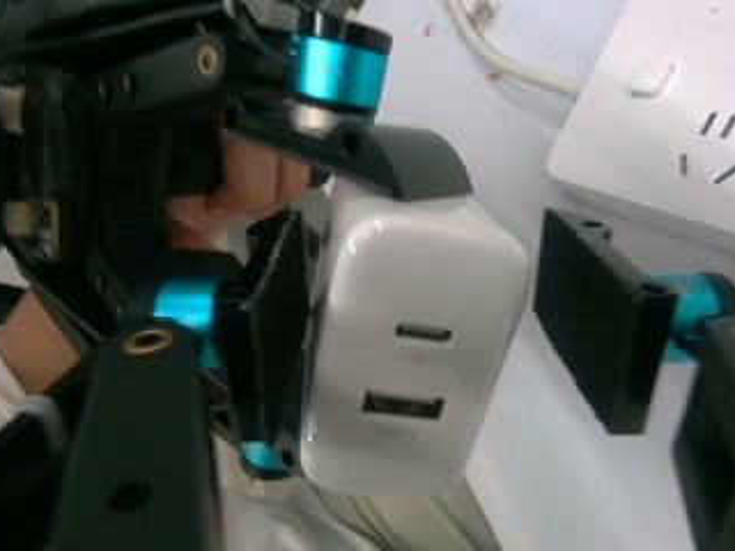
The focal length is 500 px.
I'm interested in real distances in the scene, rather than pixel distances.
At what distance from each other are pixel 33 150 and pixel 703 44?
0.646ft

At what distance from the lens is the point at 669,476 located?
0.528 feet

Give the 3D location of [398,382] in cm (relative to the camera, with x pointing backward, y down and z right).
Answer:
(-6.5, 1.4, 0.4)

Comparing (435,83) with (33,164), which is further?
(435,83)

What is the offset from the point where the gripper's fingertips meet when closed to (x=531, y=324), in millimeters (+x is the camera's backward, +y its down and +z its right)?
(-109, 16, 61)

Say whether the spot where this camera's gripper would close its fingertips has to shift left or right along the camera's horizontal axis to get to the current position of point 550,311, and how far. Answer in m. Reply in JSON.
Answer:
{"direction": "right", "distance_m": 0.030}

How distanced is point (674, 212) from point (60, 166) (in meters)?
0.17

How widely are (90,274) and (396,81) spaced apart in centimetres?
30.5

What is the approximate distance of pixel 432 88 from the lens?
13.05 inches

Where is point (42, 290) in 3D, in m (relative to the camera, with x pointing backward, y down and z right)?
(-0.126, 0.004, -0.081)

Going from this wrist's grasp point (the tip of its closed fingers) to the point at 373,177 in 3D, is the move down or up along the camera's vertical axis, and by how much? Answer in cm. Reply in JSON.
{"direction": "up", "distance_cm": 1.9}

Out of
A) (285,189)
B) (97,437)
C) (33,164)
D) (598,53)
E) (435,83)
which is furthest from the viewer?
(435,83)

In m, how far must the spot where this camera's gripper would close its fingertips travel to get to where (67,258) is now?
0.09

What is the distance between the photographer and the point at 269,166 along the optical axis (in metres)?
0.16

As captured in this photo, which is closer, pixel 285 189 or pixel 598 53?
pixel 285 189

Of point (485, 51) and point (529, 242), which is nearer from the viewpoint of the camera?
point (529, 242)

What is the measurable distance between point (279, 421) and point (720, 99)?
0.535 feet

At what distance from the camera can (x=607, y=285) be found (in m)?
0.09

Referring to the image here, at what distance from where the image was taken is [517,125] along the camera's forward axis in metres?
0.26

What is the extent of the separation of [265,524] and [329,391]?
1.282 feet

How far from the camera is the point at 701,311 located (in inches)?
3.52

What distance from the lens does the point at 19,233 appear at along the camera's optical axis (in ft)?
0.40

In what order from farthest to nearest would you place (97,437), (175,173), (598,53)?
(598,53)
(175,173)
(97,437)

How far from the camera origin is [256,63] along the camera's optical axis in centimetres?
8.2

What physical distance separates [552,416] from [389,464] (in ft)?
0.50

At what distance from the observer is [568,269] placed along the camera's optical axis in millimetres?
103

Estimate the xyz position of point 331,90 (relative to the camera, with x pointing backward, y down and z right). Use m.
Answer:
(-0.071, -0.026, -0.005)
